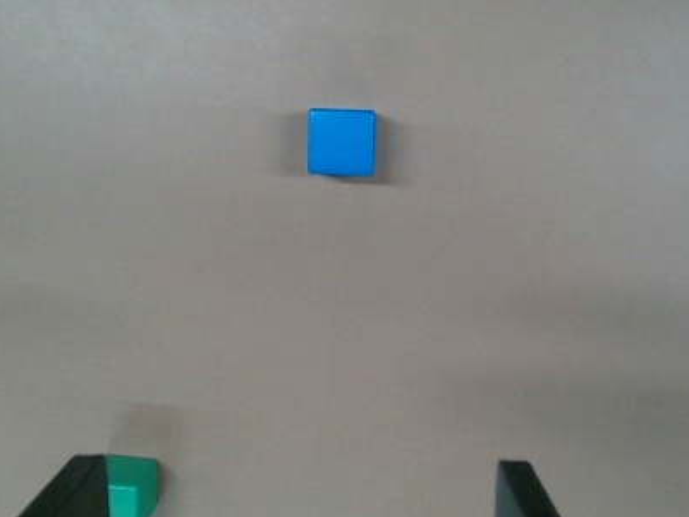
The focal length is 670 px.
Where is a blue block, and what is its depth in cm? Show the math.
Location: (339, 133)
Edges: (310, 141), (375, 144)
Span in pixels = √((375 - 310)² + (144 - 141)²) = 65 px
Real span ≈ 4.9 cm
Distance = focal length · real span / span in pixels = 670 · 4.9 / 65 = 50.5 cm
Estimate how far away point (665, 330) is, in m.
0.562
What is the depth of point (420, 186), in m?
0.552
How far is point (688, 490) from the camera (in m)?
0.584
